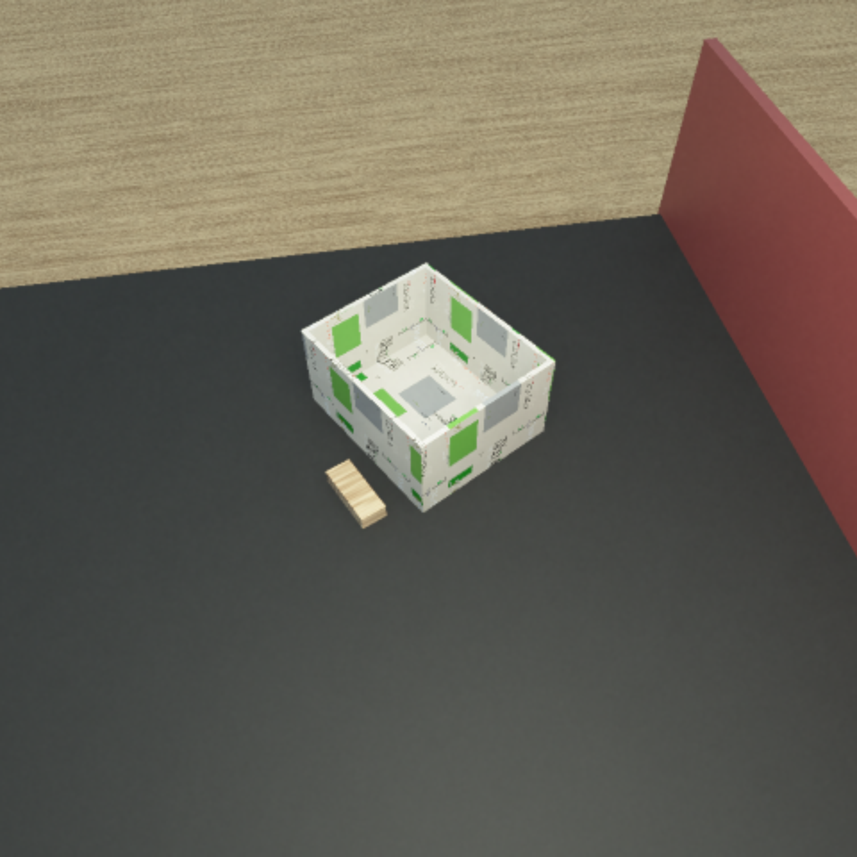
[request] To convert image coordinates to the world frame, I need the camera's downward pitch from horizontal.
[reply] 51 deg
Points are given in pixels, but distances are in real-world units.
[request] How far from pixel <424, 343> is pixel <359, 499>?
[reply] 337 mm
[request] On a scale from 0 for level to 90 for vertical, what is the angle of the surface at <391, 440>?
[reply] 90 deg
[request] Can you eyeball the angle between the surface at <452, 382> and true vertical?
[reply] 90 deg
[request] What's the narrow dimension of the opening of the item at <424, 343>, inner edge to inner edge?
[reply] 220 mm
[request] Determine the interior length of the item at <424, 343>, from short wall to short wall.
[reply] 263 mm
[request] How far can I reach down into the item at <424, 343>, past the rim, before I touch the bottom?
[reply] 143 mm
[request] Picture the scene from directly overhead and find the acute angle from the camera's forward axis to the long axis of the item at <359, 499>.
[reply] 34 deg
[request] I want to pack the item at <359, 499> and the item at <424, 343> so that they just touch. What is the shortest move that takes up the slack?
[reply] 35 mm
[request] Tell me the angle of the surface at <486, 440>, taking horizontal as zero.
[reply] 90 deg
